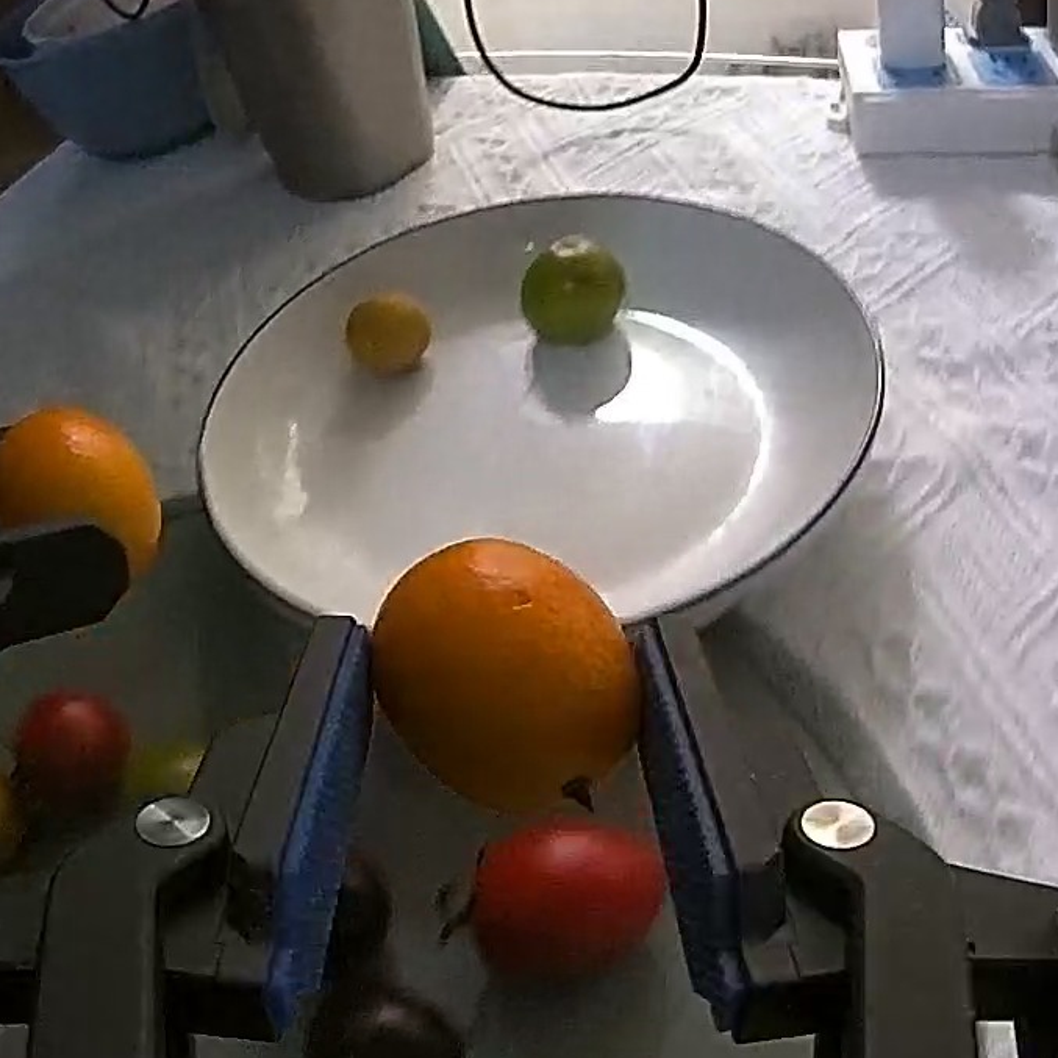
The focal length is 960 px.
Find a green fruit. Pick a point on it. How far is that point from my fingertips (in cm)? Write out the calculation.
Where the fingertips would meet: pixel (506, 653), depth ≈ 12.9 cm
Green fruit: pixel (569, 288), depth ≈ 27.5 cm
Ahead = object depth − fingertip depth = 27.5 − 12.9 = 14.6 cm
Right of the fingertips ≈ 1.9 cm
Down from the fingertips ≈ -6.5 cm
Distance = √(ahead² + right² + down²) = √(14.6² + 1.9² + (-6.5)²) = 16.1 cm
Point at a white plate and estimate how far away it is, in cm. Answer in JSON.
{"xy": [664, 457], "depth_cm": 24.7}
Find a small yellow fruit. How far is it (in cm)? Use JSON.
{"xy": [386, 330], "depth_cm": 28.5}
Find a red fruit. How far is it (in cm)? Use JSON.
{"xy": [74, 738], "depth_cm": 19.3}
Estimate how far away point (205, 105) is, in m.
0.47
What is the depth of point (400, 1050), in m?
0.13
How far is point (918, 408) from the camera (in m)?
0.25
